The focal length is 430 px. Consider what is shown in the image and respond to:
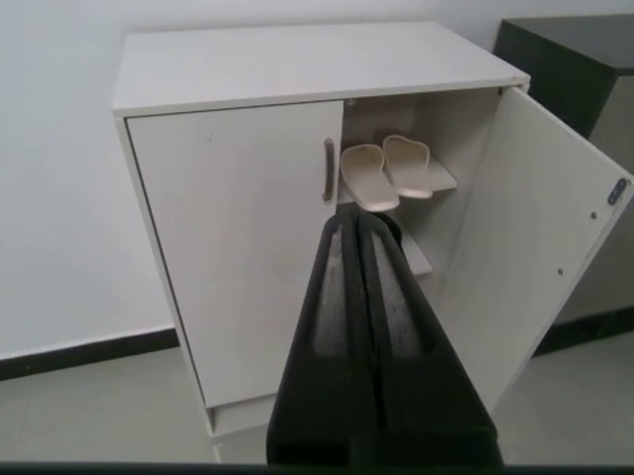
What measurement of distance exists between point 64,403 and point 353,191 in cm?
85.6

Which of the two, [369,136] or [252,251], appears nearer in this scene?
[252,251]

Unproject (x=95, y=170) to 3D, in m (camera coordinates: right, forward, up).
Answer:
(-0.392, 0.781, 0.118)

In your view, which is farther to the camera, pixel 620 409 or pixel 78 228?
pixel 620 409

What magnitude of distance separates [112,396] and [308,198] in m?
0.778

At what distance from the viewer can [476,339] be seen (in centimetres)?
79.6

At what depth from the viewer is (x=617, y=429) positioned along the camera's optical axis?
1.065m

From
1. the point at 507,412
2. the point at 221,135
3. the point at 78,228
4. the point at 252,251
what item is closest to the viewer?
the point at 221,135

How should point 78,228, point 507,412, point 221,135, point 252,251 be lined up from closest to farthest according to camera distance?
point 221,135, point 252,251, point 78,228, point 507,412

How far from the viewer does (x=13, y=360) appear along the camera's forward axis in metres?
1.018

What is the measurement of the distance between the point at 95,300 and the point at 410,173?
73.4 centimetres

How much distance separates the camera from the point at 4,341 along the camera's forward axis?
0.984m

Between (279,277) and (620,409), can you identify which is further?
(620,409)

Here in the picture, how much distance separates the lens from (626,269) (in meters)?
1.002

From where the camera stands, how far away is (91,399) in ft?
3.369

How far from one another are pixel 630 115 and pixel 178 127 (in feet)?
2.159

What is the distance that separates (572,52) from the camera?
0.664 meters

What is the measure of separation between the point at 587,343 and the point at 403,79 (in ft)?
3.545

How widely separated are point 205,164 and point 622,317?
1246 millimetres

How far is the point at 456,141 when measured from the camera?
74.0 cm

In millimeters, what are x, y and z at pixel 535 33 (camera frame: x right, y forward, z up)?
(363, 727, 339)

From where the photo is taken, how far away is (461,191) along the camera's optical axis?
0.747m

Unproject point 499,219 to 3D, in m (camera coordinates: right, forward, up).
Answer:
(0.281, 0.670, 0.027)
